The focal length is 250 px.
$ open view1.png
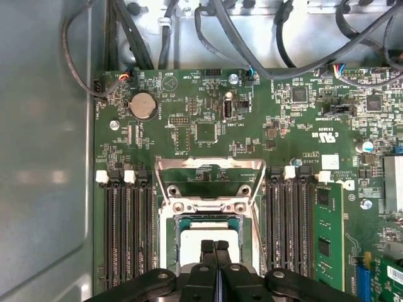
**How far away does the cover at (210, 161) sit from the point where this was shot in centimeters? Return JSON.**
{"estimate_cm": 18.8}

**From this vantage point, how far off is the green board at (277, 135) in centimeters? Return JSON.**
{"estimate_cm": 19.4}

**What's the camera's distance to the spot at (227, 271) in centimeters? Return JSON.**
{"estimate_cm": 10.8}

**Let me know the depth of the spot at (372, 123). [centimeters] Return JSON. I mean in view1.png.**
{"estimate_cm": 19.3}

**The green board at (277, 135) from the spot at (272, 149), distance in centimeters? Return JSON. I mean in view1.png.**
{"estimate_cm": 1.1}

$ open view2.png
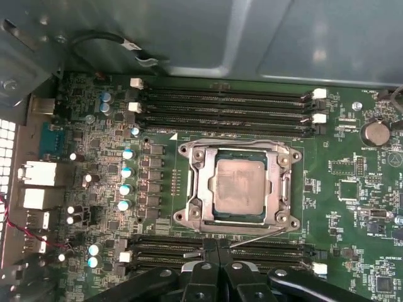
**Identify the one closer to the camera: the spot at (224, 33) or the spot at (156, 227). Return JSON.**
{"estimate": "spot at (224, 33)"}

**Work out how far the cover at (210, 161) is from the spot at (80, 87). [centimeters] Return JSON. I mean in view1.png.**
{"estimate_cm": 11.0}

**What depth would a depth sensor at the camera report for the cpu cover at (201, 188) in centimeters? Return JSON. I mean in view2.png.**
{"estimate_cm": 20.0}

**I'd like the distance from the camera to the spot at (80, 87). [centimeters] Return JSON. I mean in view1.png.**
{"estimate_cm": 18.2}

